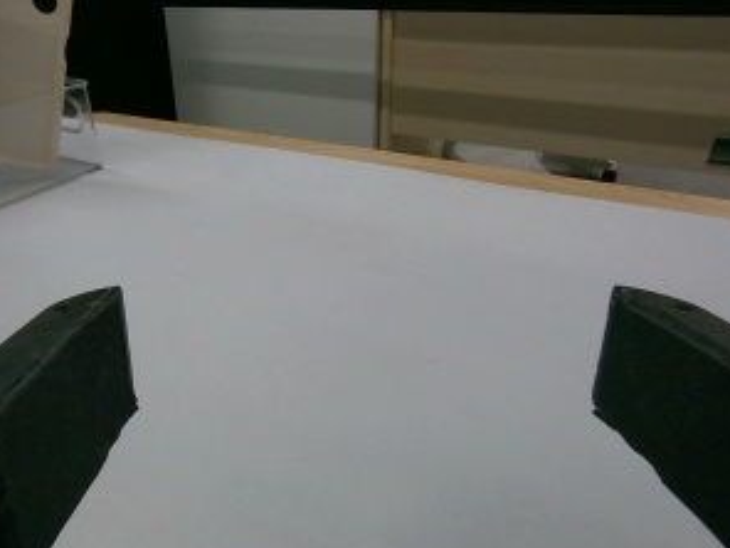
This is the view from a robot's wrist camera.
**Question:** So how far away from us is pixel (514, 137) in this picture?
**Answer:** 1449 mm

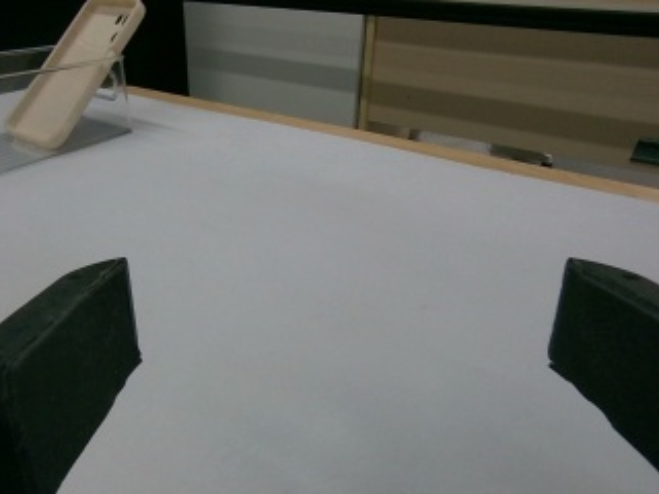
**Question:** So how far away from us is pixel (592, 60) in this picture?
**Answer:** 1204 mm

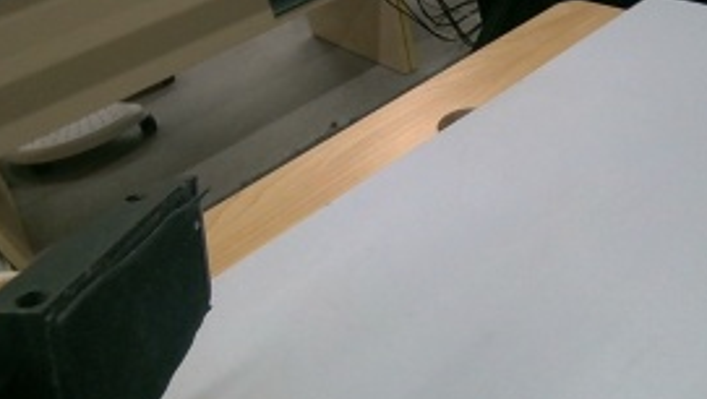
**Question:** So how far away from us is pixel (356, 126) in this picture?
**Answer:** 505 mm

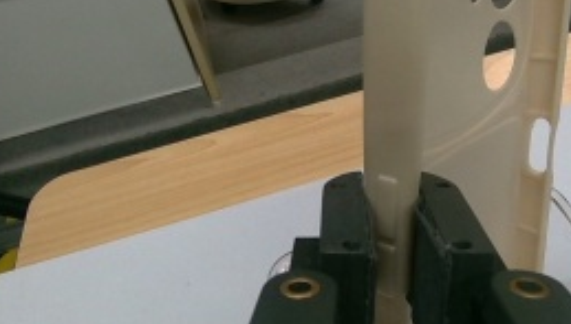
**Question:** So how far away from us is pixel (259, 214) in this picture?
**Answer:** 269 mm

